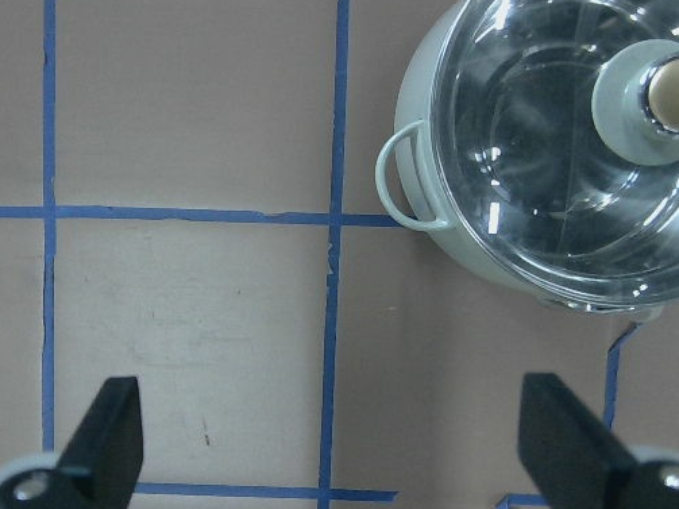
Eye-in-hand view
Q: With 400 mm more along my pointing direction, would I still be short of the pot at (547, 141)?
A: Nope
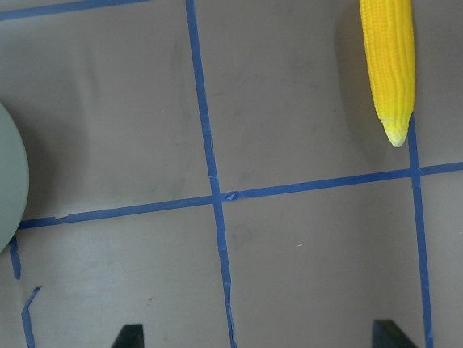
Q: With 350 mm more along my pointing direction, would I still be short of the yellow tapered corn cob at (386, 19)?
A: Nope
